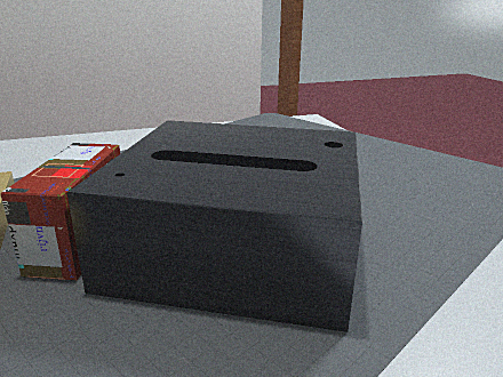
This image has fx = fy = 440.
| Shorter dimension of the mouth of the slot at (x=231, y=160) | 1.6 cm |
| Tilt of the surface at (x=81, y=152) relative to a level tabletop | 0 degrees |
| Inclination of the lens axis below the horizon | 24 degrees |
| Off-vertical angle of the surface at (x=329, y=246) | 0 degrees |
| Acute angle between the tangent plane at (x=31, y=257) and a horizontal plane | 90 degrees |
